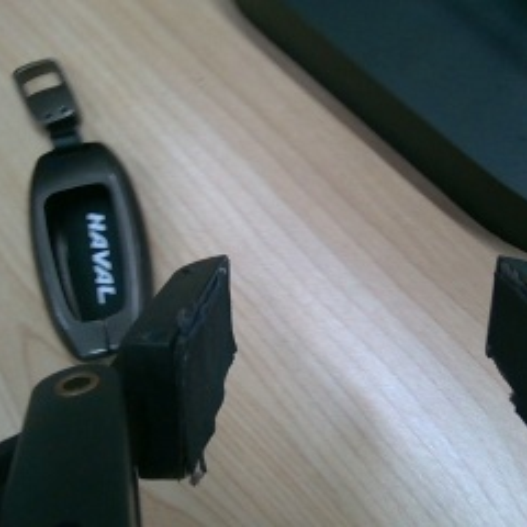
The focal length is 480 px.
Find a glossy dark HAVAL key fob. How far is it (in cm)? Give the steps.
Location: (86, 222)
Endpoints: (32, 215), (134, 197)
Size in pixels = sqrt((134 - 32)^2 + (215 - 197)^2) = 104 px
Real size ≈ 3.8 cm
Distance from the camera = focal length * real size / size in pixels = 480 * 3.8 / 104 = 17.5 cm
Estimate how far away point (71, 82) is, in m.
0.226
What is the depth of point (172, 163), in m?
0.211
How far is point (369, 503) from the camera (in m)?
0.163
